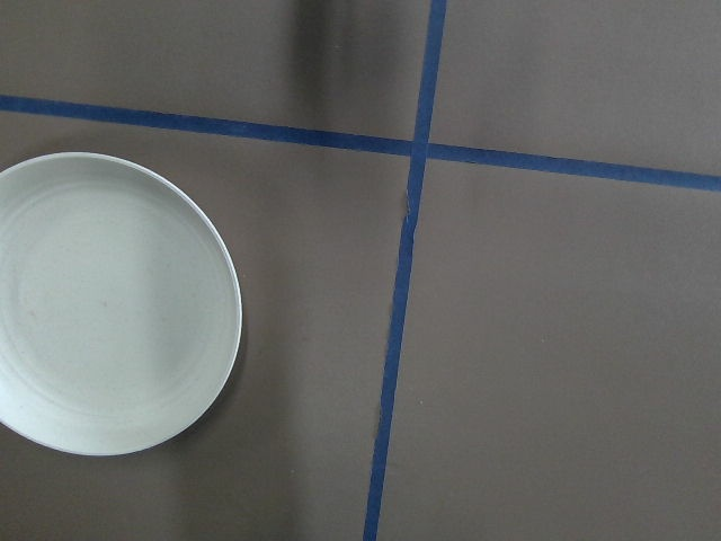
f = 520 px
Query: Let me know the depth of pixel [91, 138]. Tell me briefly.
Result: Looks like 35.0cm.
Query: Depth to pixel [465, 120], please. Tell me briefly.
Result: I'd say 34.7cm.
Query: Guess how far pixel [70, 239] is from the lens. Tell me briefly.
Result: About 35.5cm from the camera.
Query: Looking at this photo, what's the depth of pixel [181, 352]? Tell me briefly.
Result: It's 36.8cm away.
